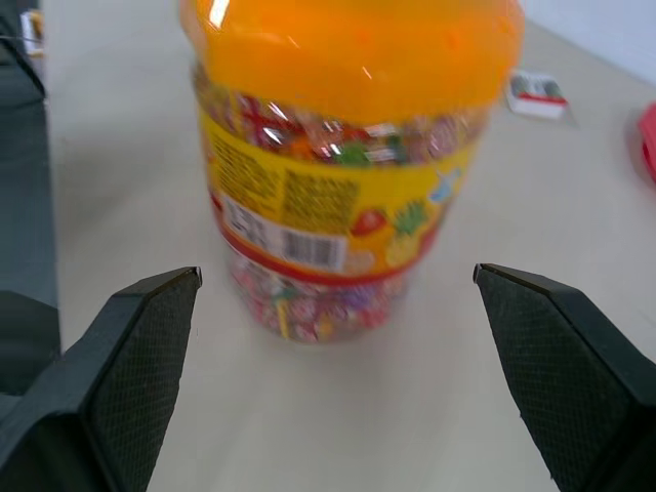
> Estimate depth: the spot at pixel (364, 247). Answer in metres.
0.18 m
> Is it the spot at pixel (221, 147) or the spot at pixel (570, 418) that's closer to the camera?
The spot at pixel (570, 418)
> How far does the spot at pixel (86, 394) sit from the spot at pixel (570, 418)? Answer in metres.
0.07 m
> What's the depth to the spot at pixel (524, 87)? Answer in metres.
0.49 m
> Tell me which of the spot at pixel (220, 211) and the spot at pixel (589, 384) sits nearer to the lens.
The spot at pixel (589, 384)
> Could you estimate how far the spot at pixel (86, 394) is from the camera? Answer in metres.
0.05 m
